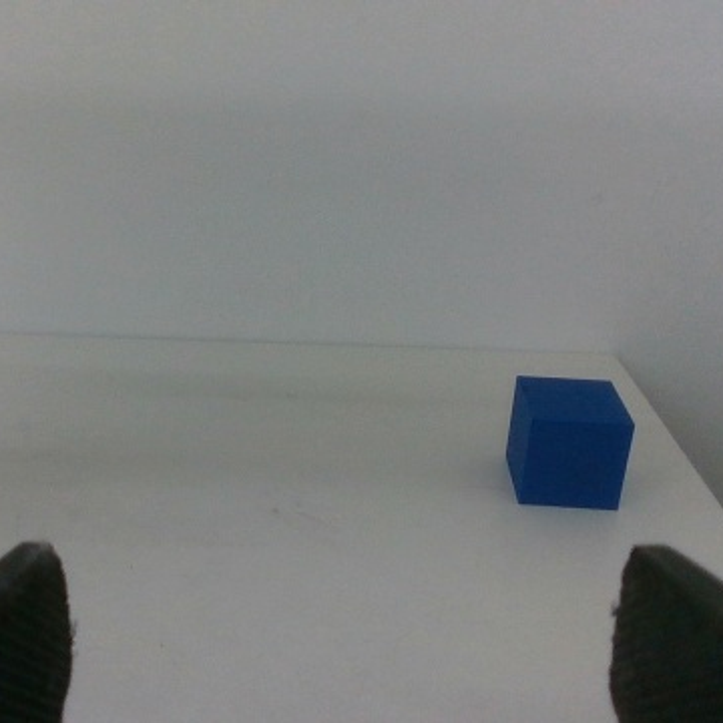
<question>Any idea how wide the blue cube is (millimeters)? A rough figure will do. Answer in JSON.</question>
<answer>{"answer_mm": 62}</answer>
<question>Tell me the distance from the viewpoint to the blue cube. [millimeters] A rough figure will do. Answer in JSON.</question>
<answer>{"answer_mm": 468}</answer>
